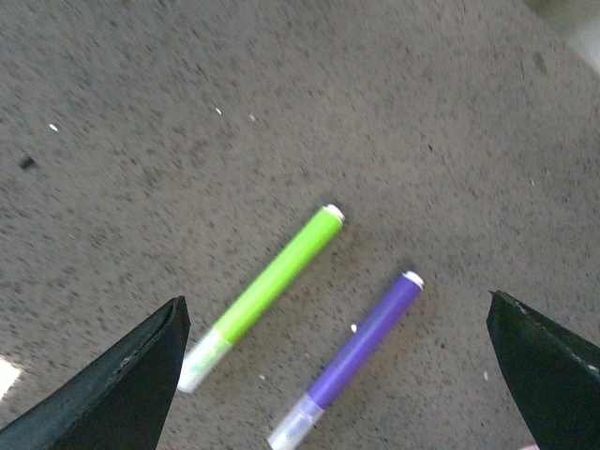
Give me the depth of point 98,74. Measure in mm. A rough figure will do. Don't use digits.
two hundred six millimetres
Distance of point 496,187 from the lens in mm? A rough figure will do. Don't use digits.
two hundred fifty-four millimetres
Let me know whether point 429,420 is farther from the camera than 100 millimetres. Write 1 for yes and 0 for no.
1
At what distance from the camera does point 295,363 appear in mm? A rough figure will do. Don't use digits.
two hundred twenty-two millimetres
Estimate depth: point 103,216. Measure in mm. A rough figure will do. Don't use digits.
two hundred three millimetres
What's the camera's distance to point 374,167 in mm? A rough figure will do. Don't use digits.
two hundred thirty-seven millimetres
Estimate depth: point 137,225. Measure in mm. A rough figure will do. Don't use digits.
two hundred seven millimetres
